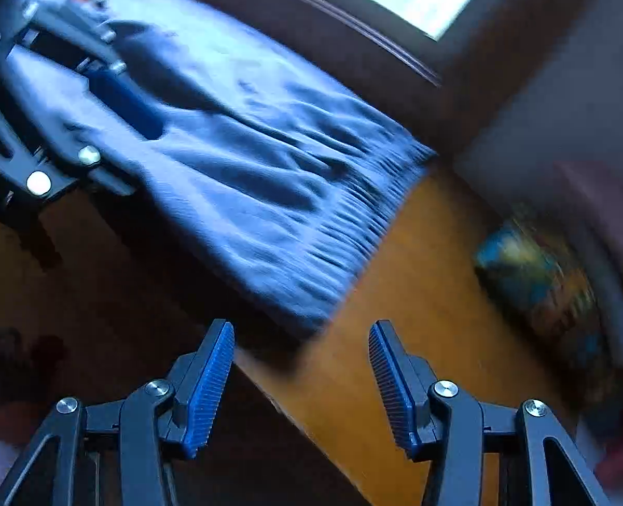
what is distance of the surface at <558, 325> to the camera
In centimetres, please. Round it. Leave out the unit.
26
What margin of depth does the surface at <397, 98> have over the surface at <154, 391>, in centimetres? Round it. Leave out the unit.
37
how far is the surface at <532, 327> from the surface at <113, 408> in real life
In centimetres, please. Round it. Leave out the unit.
38
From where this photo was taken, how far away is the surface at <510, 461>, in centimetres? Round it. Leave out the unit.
6
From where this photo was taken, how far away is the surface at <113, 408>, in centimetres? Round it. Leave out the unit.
7
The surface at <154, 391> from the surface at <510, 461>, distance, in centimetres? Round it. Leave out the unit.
9
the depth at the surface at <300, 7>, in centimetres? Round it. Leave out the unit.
40
